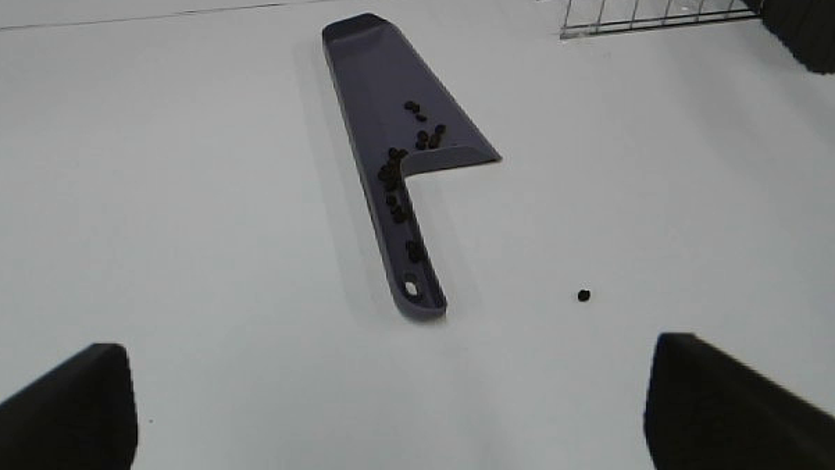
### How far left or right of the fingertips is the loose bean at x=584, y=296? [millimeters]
right: 130 millimeters

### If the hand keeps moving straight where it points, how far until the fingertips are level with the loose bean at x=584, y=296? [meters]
0.287 meters

